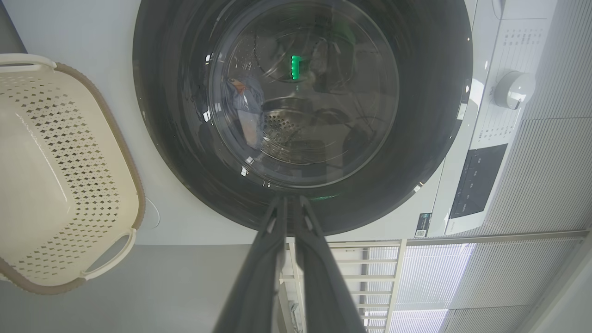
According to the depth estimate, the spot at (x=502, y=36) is 27.5 centimetres from the camera.
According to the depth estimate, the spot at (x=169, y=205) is 43.9 centimetres from the camera.
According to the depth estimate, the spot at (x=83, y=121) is 34.4 centimetres from the camera.
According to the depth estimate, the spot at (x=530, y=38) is 27.5 centimetres from the camera.
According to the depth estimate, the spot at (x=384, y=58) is 31.2 centimetres from the camera.
